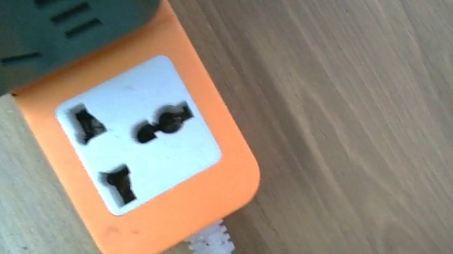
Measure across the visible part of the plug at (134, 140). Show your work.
Actual size ≈ 4.6 cm
Edge pixels: (61, 182), (218, 93)
Size in pixels = sqrt((218 - 61)^2 + (182 - 93)^2) = 180 px
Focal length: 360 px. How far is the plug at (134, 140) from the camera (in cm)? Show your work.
Distance from the camera = focal length * actual size / size in pixels = 360 * 4.6 / 180 = 9.2 cm
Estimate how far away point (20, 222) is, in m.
0.121
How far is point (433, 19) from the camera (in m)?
0.143
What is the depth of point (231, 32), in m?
0.133
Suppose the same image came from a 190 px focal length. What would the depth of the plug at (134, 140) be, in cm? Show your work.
Distance from the camera = focal length * actual size / size in pixels = 190 * 4.6 / 180 = 4.9 cm
